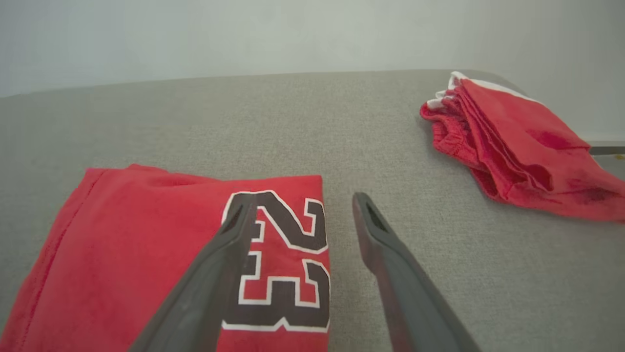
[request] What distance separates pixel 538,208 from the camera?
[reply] Roughly 19.6 cm.
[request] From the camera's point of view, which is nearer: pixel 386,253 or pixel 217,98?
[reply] Pixel 386,253.
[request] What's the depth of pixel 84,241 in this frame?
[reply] Roughly 16.2 cm.
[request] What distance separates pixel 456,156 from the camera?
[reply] Roughly 22.7 cm.
